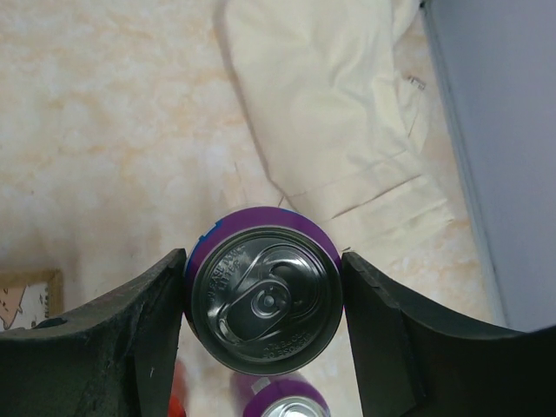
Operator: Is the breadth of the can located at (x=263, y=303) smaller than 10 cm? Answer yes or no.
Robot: Yes.
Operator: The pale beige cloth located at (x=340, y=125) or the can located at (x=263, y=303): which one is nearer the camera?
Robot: can
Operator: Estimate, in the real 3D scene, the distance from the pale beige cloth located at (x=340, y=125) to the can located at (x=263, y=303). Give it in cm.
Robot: 26.2
